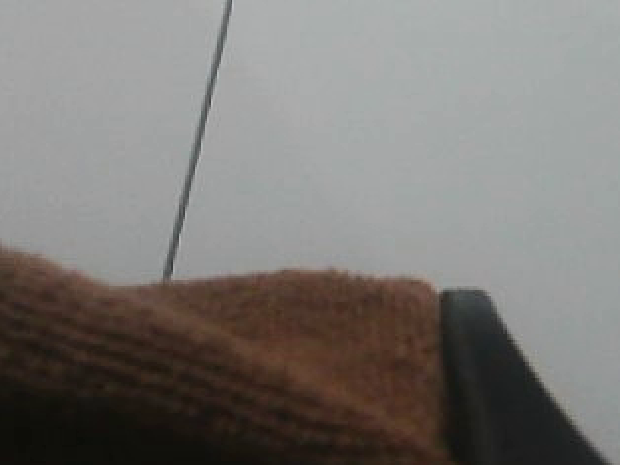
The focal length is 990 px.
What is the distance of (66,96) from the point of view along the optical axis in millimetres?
828

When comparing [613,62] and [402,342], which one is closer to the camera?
[402,342]

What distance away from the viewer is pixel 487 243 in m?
0.712

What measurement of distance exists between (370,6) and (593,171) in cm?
21.7

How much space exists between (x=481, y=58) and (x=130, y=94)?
0.934ft

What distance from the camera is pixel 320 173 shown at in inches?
29.78

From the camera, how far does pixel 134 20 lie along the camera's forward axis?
824 mm

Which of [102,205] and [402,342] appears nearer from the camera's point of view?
[402,342]

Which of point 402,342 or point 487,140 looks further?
point 487,140

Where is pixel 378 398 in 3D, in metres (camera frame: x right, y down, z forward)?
(0.006, 0.015, 0.093)

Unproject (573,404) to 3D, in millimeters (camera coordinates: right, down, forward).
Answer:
(179, 117, 683)

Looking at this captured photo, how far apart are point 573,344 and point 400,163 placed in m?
0.180

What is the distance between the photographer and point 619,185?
0.687 m

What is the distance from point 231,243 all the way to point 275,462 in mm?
690

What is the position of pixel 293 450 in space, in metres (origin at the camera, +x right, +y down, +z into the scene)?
(-0.001, 0.017, 0.083)

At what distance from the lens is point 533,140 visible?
71.0cm

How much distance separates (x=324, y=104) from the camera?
2.503 feet

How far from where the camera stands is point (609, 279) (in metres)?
0.683

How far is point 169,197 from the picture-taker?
2.587 ft

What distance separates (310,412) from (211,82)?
72.3 centimetres

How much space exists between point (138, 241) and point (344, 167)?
168 mm
